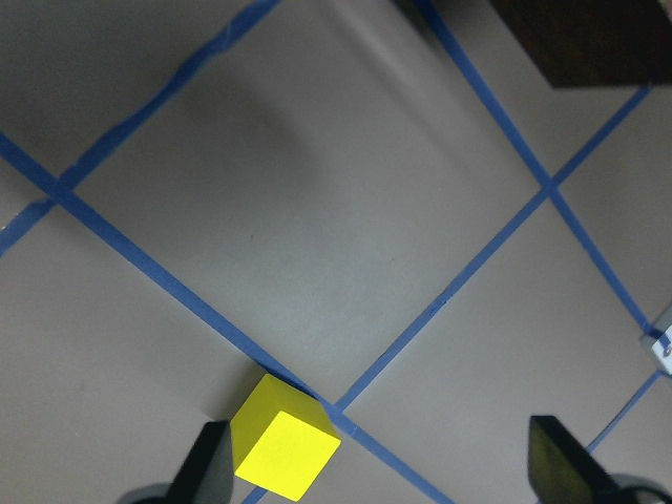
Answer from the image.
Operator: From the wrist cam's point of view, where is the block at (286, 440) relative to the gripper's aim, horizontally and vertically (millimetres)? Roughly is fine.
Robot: Left 47mm, down 78mm.
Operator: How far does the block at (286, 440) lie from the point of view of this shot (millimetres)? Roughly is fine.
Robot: 310mm.
